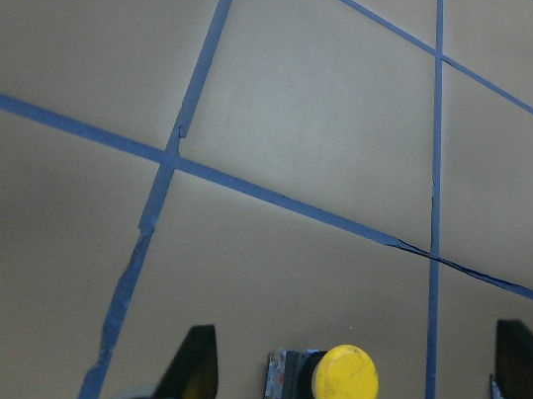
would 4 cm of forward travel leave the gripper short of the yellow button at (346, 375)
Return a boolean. True
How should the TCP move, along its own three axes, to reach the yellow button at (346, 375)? Right: 0.3 cm; down: 5.9 cm; forward: 7.3 cm
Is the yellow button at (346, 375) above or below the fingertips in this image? Below
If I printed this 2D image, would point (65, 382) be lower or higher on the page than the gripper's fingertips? Lower
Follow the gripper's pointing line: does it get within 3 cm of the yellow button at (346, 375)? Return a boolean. False
